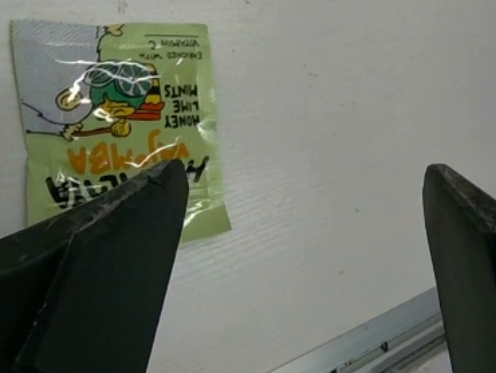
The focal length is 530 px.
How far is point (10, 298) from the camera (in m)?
0.068
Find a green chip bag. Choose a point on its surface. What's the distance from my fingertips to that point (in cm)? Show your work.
Where the fingertips would meet: at (302, 174), depth ~ 14.9 cm
Green chip bag: at (114, 97), depth ~ 24.1 cm
Forward = object depth - fingertip depth = 24.1 - 14.9 = 9.2 cm
Right of the fingertips ~ -8.9 cm
Down from the fingertips ~ -2.5 cm
Total distance = sqrt(forward**2 + right**2 + down**2) = sqrt(9.2**2 + (-8.9)**2 + (-2.5)**2) = 13.0 cm
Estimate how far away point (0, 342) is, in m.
0.066
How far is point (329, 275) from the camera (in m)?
0.310
